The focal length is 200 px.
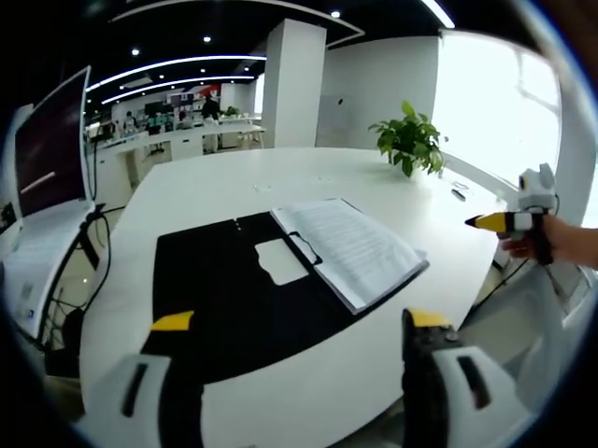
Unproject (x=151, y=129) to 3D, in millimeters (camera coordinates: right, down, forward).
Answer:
(-3981, -2535, 3675)

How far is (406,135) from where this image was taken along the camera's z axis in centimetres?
76.8

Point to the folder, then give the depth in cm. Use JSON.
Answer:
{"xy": [216, 290], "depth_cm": 26.2}

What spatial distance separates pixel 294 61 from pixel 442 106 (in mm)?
2136

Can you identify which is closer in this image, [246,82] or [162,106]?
[162,106]

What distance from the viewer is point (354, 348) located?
204 millimetres

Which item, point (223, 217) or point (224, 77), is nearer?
point (223, 217)

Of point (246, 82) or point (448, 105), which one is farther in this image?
point (246, 82)

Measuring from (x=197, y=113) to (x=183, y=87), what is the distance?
99.34 inches

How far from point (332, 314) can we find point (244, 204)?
0.352m

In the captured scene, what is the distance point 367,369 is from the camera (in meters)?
0.178

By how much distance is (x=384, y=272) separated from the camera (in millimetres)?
307

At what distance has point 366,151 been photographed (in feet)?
4.437

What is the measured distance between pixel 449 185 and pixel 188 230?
1317 millimetres

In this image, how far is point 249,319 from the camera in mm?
230

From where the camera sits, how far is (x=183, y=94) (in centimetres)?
341.1

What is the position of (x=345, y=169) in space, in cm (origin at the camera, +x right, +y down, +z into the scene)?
(20.1, -24.6, 84.8)

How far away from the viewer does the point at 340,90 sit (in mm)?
2978
